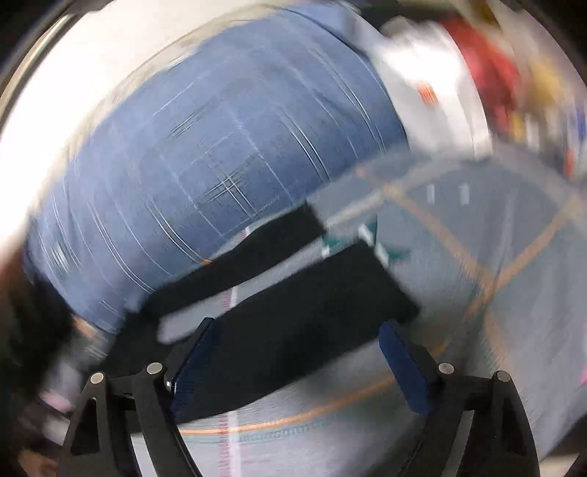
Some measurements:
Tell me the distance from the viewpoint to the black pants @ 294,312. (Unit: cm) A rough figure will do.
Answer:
22 cm
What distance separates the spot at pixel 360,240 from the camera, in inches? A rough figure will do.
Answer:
10 in
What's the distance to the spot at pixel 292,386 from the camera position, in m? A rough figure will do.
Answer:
0.17 m
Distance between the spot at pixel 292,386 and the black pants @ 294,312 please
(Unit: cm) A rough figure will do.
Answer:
8 cm
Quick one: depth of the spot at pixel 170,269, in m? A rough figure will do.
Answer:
0.45 m
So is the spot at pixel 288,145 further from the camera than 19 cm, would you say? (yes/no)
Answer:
yes
